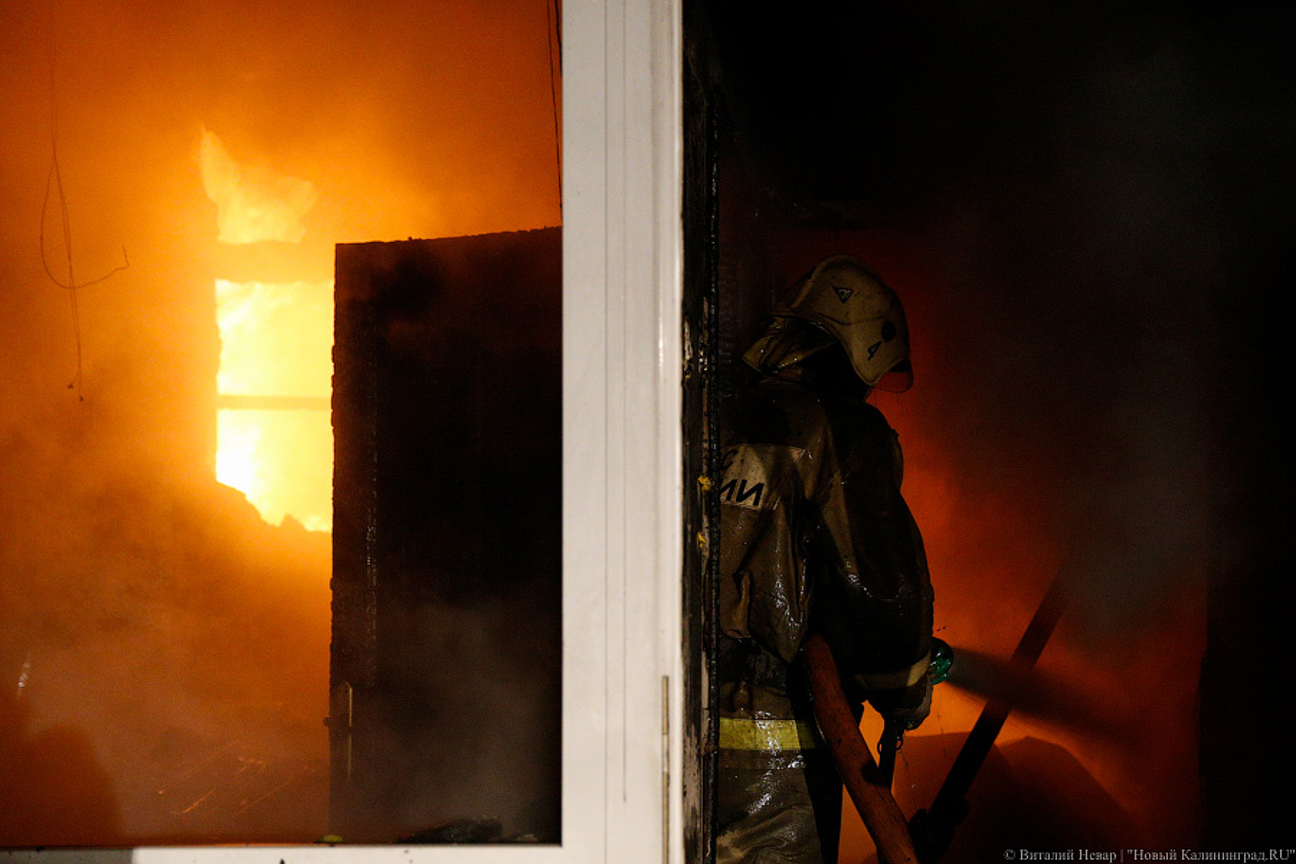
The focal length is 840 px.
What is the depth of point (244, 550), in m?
1.992
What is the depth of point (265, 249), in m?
1.981
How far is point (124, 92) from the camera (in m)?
2.023
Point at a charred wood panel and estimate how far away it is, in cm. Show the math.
Location: (447, 540)
Endpoints: (442, 838), (451, 238)
Apparent size = √((451 − 442)² + (838 − 238)²) = 600 px
True size ≈ 150.0 cm
Distance = focal length × true size / apparent size = 840 × 150.0 / 600 = 210.0 cm
